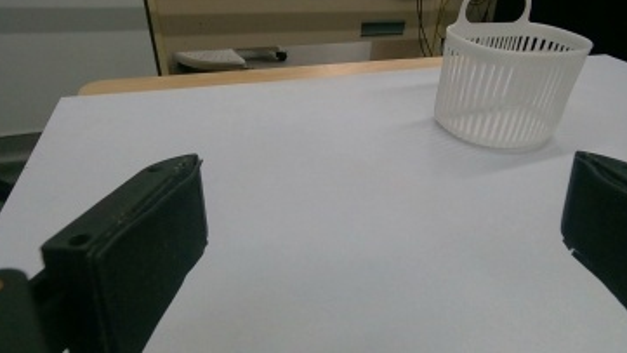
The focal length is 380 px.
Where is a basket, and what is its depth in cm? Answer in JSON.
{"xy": [513, 61], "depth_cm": 30.0}
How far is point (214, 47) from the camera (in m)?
1.439
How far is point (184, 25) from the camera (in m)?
1.353
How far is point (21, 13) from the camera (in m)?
1.129
